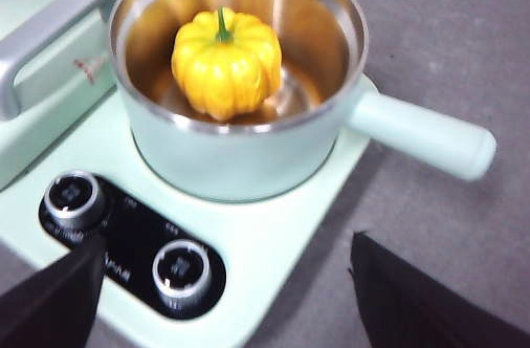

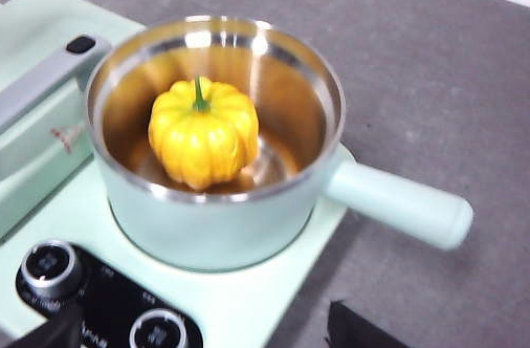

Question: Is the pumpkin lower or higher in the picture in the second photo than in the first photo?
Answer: lower

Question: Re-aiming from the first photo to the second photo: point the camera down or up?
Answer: up

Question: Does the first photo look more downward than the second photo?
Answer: yes

